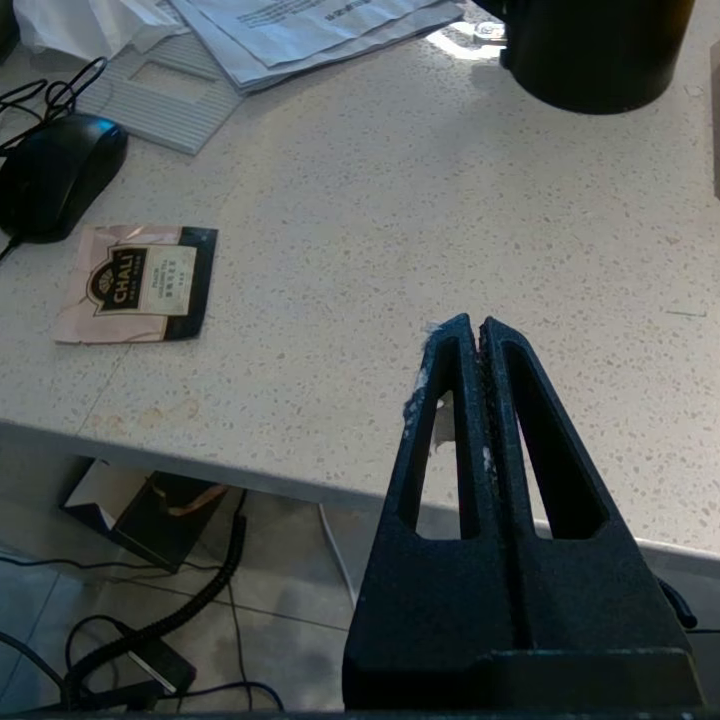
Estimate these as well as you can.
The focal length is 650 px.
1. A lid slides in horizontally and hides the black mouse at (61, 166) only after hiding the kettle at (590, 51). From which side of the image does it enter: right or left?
Right
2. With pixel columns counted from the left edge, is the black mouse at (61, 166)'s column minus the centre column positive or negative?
Negative
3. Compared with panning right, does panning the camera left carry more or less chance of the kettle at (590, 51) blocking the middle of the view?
Less
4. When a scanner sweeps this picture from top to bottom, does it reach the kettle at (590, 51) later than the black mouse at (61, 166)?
No
